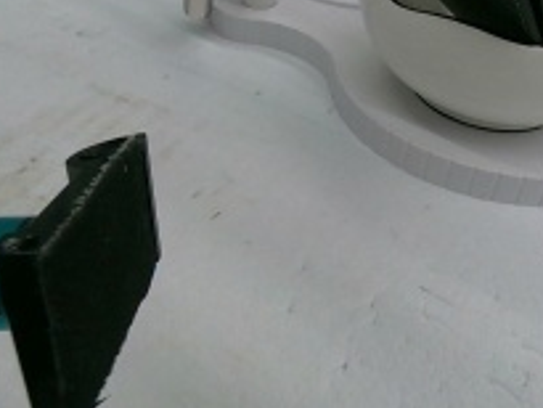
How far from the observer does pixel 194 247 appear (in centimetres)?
21.7

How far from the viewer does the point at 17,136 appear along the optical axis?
0.258 meters

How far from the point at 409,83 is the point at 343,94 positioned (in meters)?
0.041

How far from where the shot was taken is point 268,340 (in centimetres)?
18.7

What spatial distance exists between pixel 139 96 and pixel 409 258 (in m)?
0.155

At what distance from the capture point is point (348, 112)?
270 mm

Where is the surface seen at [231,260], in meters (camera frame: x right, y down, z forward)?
(-0.014, 0.021, 0.213)

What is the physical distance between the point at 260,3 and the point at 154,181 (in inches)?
5.67

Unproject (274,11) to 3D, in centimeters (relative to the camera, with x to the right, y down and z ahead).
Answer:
(0.2, -11.0, 32.9)

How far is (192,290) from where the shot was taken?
0.203 m

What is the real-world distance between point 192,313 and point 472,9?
14.5cm

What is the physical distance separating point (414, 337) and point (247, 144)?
118mm

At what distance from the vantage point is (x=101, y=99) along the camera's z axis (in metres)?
0.283

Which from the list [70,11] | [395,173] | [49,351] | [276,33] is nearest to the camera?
[49,351]

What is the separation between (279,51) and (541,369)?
215 millimetres

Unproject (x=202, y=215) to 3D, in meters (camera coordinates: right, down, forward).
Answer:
(-0.027, 0.005, 0.229)

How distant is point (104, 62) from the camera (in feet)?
1.006

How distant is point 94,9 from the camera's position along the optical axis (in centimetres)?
35.1

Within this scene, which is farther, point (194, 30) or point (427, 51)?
point (194, 30)

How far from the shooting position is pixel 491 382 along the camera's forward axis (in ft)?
0.573

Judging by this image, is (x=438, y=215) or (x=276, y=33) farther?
(x=276, y=33)

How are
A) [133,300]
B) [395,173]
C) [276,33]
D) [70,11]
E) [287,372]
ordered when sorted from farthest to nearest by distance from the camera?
[70,11]
[276,33]
[395,173]
[287,372]
[133,300]
